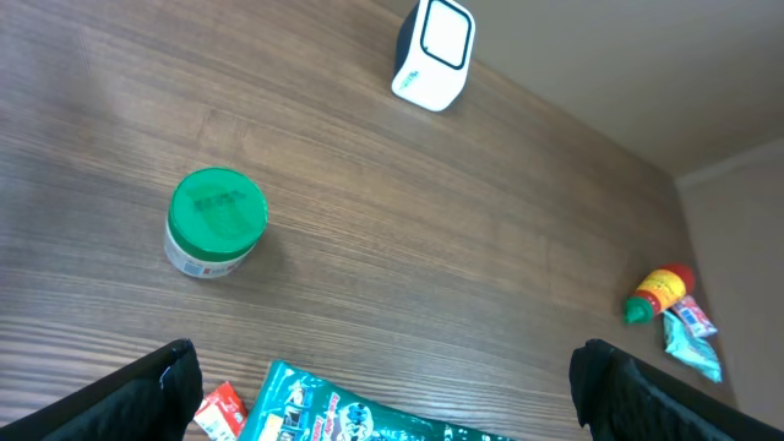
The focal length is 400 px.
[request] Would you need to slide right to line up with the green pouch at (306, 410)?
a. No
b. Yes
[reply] a. No
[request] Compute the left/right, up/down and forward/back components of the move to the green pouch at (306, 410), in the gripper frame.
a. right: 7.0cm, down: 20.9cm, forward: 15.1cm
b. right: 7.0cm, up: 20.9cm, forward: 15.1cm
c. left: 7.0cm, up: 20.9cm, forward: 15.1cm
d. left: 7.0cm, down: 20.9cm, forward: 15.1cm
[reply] d. left: 7.0cm, down: 20.9cm, forward: 15.1cm
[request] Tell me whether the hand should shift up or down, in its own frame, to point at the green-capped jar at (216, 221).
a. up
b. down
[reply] b. down
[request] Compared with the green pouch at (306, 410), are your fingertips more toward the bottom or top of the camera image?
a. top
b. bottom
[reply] a. top
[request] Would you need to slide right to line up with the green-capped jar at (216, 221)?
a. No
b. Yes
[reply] a. No
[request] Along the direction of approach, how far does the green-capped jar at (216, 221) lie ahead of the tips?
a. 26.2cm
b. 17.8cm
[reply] b. 17.8cm
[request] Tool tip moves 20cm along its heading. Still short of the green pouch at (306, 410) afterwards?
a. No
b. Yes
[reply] a. No
